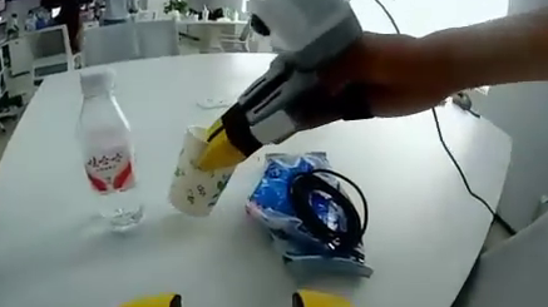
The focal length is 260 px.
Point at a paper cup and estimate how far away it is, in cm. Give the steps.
Pixel: (197, 188)
Edges: (177, 165), (227, 181)
Span in the image = sqrt((227 - 177)^2 + (181 - 165)^2) = 52 px
Physical span: about 5.2 cm
Depth = focal length * physical span / span in the image = 260 * 5.2 / 52 = 26.0 cm
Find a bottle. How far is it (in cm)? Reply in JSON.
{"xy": [105, 140], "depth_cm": 20.6}
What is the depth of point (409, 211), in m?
0.349
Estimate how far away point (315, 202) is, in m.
0.302
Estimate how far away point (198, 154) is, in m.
0.237
